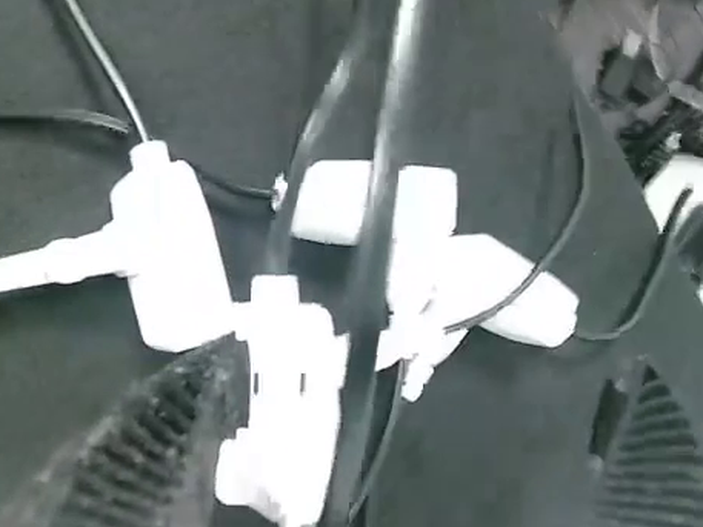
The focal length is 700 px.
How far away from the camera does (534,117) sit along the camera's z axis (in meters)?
0.283

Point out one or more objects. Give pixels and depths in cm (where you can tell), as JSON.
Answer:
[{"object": "thicker cable", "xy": [403, 40]}, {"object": "white plugs", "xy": [165, 257], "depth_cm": 18.6}]

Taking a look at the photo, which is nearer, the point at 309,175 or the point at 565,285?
the point at 309,175

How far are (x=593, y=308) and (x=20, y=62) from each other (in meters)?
0.229

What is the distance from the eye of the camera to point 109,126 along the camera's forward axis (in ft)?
0.672

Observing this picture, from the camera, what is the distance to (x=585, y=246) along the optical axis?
0.292 meters

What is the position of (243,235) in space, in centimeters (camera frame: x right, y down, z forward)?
(-3.5, -0.9, 22.4)

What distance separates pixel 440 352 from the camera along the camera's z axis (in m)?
0.242

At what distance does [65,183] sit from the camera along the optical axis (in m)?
0.201

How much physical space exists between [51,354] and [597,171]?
0.222m

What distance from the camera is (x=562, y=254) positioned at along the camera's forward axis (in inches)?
11.26

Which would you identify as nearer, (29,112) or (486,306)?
(29,112)

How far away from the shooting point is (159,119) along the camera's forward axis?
214mm

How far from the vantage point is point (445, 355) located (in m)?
0.245

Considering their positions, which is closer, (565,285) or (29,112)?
(29,112)

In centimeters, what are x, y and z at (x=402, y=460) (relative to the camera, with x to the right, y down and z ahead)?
(1.8, 6.9, 24.8)

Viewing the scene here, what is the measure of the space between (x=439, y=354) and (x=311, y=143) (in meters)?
0.084

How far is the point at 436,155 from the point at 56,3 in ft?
0.451
